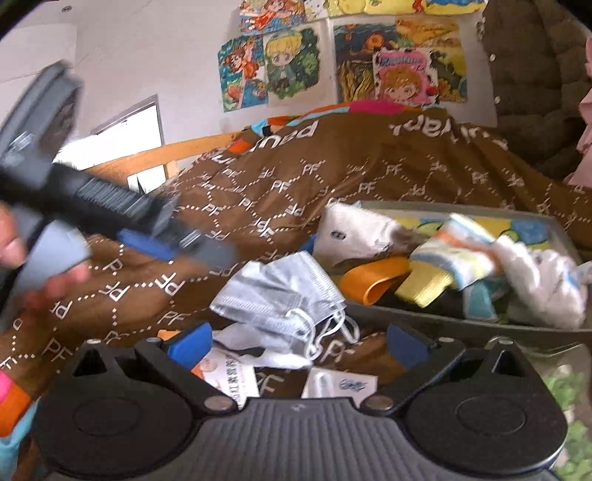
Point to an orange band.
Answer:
(373, 279)

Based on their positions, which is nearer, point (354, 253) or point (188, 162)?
point (354, 253)

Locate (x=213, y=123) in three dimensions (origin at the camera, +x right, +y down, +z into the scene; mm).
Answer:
(-427, -660, 1192)

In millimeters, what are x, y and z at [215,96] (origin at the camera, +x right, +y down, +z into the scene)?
(-407, -776, 1123)

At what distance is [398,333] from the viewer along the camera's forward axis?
11.2cm

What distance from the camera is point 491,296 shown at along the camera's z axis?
0.197 metres

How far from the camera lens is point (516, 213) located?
1.045ft

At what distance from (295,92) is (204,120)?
509 mm

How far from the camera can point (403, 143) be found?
516 mm

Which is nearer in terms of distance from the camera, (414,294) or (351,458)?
(351,458)

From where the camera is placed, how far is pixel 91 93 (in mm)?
1386

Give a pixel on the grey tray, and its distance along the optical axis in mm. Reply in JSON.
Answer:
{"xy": [462, 318], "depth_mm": 197}

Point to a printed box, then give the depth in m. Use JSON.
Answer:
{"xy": [226, 374], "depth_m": 0.175}

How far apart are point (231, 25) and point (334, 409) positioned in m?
1.448

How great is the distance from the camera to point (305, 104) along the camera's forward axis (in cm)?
100.7

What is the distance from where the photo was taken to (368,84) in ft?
2.874

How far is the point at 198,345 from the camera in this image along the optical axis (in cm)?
10.8

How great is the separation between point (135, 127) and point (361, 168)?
161.8 centimetres

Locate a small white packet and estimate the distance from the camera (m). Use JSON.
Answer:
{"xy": [340, 385], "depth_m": 0.178}

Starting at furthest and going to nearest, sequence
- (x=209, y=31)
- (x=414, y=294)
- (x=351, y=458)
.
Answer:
(x=209, y=31), (x=414, y=294), (x=351, y=458)

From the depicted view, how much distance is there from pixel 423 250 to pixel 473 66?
0.996 meters
